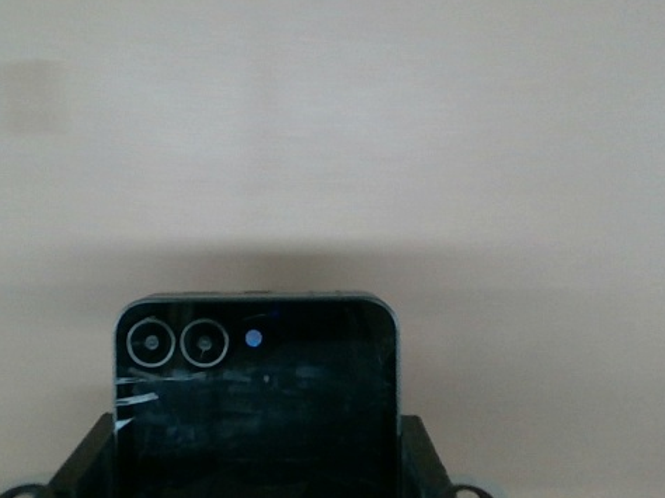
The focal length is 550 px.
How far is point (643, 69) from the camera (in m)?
0.23
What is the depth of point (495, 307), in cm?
23.2
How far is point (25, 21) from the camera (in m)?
0.22
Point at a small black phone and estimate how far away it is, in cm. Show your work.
Pixel: (257, 399)
Endpoints: (115, 426), (399, 426)
Size in pixels = 399 - 115 = 284 px
Physical size: about 7.1 cm
Distance = focal length * physical size / size in pixels = 550 * 7.1 / 284 = 13.8 cm
